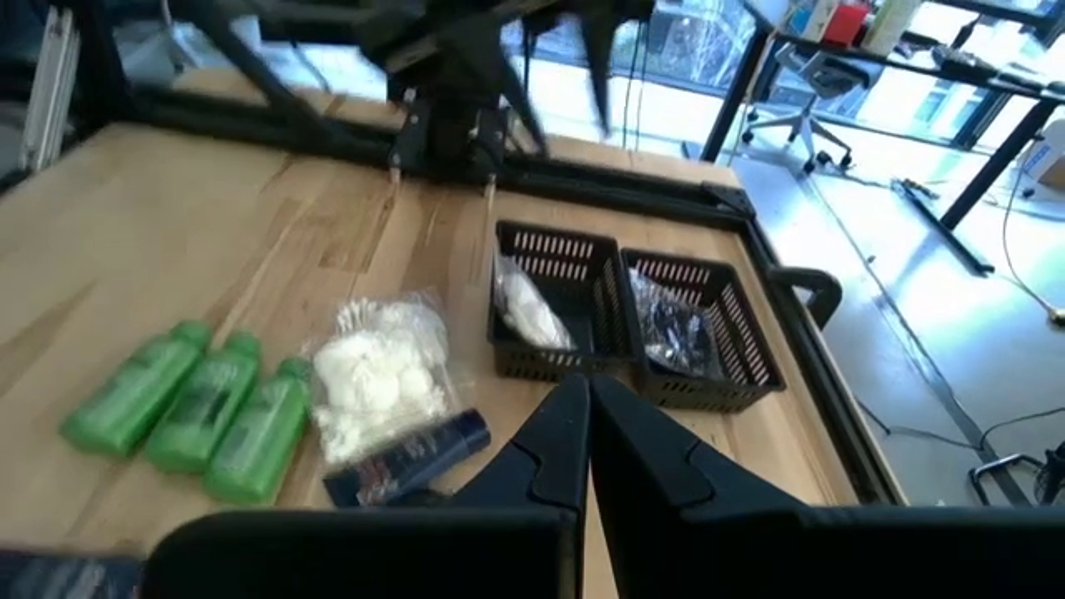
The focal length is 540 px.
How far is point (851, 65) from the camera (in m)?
2.918
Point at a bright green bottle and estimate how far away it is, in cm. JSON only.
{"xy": [212, 391], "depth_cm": 33.6}
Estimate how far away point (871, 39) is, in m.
2.000
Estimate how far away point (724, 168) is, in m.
0.784
